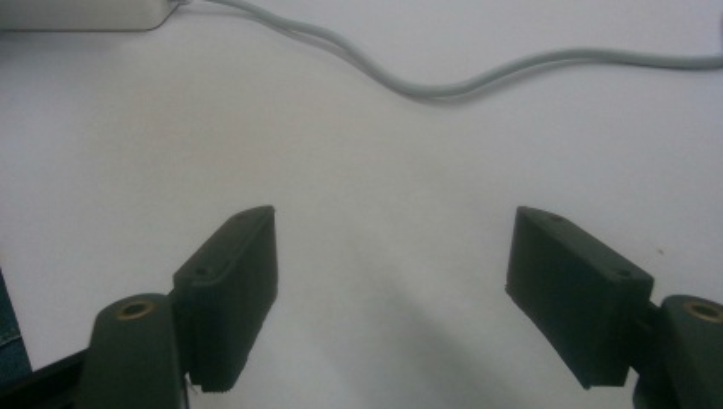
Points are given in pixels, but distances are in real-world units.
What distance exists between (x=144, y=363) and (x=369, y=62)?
0.24 m

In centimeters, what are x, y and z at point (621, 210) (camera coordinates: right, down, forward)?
(12.7, 0.2, 17.8)

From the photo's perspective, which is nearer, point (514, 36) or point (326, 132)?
point (326, 132)

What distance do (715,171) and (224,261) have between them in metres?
0.24

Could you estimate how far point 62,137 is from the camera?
24.6 cm

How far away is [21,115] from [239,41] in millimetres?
164

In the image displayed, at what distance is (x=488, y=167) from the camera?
200mm

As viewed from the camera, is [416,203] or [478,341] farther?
[416,203]

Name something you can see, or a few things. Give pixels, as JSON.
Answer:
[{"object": "grey cable", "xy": [478, 80]}]

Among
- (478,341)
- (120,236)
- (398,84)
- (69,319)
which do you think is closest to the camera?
(478,341)

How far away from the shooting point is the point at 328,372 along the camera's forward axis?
0.15m

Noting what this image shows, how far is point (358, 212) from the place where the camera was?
0.624 ft

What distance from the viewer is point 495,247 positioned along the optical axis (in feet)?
0.57

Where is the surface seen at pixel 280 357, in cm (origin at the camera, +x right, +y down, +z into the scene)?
(-3.3, 6.3, 15.3)

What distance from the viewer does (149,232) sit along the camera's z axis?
0.640 feet

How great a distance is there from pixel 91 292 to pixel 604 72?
12.53 inches

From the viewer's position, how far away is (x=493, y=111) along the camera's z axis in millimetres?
223

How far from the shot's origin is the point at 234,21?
0.31 m
